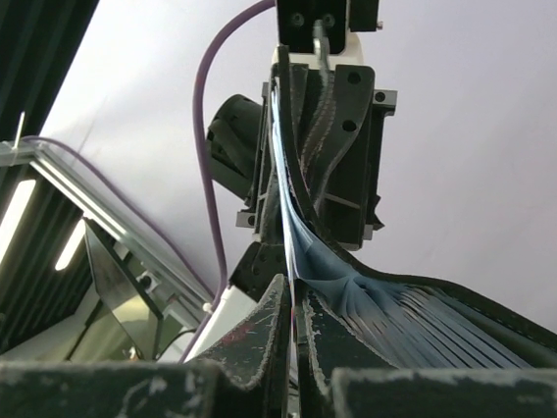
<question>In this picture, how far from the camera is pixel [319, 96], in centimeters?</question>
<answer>23.2 cm</answer>
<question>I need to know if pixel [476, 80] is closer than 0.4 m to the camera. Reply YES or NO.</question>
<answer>NO</answer>
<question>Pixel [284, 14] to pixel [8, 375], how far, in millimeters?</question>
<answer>247 mm</answer>
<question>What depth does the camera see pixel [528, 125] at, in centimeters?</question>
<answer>55.0 cm</answer>
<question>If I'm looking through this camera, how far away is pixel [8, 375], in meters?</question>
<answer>0.034 m</answer>
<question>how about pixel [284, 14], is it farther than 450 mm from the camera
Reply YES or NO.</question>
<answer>NO</answer>
